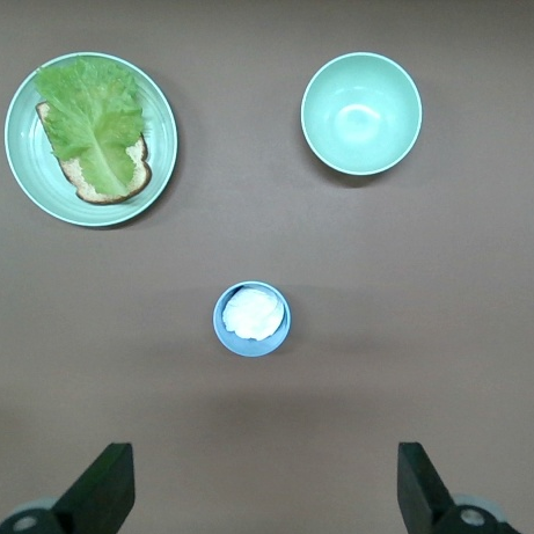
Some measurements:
Along the approach axis only, how far from the fingertips to the tissue-holding blue cup at (249, 348), in centimeters? Digits only.
Answer: 37.3
Which direction and how far sideways to align the fingertips with the tissue-holding blue cup at (249, 348), in centimeters? Digits only. Count right as positive.
Answer: -4.6
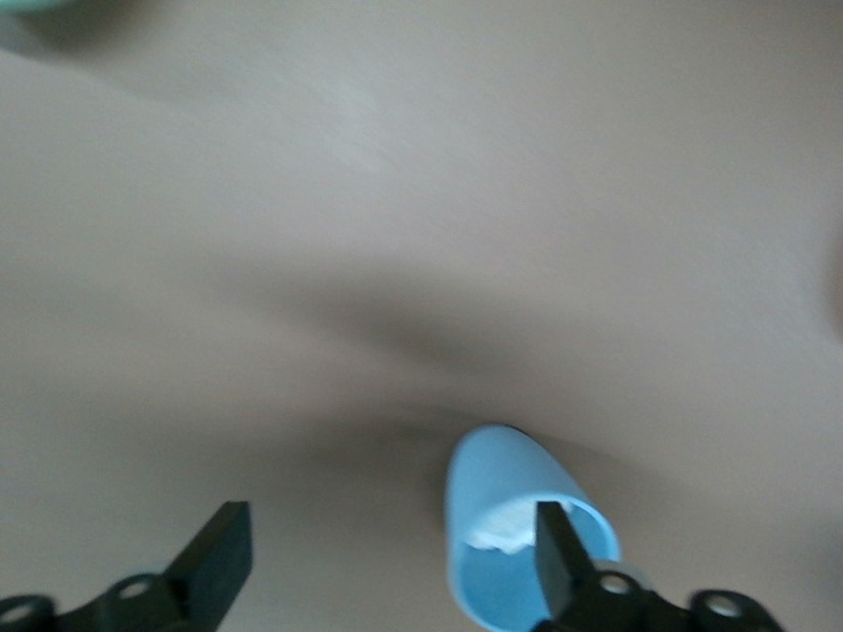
Along the approach axis only, how far from the fingertips to the tissue-holding blue cup at (502, 473), in centimeters? Digits only.
Answer: 9.3
Which direction and how far sideways to align the fingertips with the tissue-holding blue cup at (502, 473), in centimeters? Digits only. Use signs: + is right.
Answer: 4.9
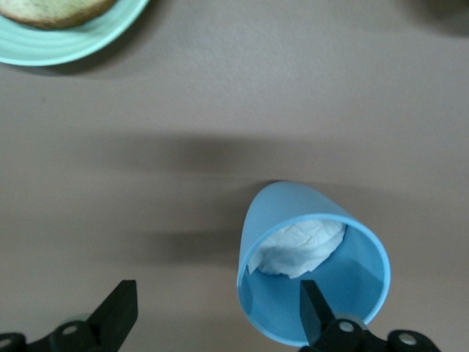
Along the approach axis only, how far from the fingertips to the plate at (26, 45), in centimeters? Digits only.
Answer: 4.5
Which direction and how far sideways to align the fingertips with the tissue-holding blue cup, in centimeters? Digits only. Count right as positive.
Answer: 8.3
